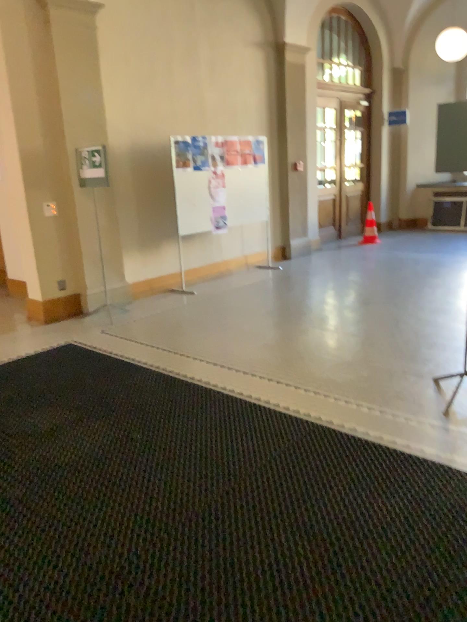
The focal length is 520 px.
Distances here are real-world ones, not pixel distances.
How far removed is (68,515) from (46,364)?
2.23 meters

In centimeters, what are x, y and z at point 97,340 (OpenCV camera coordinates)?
(-128, 34, 494)

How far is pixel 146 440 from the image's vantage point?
3016mm

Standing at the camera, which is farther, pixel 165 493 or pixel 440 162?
pixel 440 162

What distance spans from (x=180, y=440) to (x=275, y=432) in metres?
0.55

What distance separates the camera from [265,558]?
2.07 m

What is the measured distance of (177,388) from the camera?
12.3 feet

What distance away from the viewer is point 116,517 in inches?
93.3

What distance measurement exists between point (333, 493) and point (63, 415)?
1.86m

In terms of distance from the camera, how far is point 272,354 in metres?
4.30

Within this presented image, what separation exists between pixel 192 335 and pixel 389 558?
3.12 m

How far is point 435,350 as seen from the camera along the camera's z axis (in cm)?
415

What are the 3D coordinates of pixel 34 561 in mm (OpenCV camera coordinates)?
(-808, 1049, 2123)

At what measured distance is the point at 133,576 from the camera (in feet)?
6.64

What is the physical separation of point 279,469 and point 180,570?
80 cm

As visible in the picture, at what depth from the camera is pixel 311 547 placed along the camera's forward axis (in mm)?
2123

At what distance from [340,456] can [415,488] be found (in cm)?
42

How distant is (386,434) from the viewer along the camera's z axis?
294 cm

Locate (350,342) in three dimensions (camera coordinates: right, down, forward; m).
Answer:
(1.01, 0.33, 4.46)
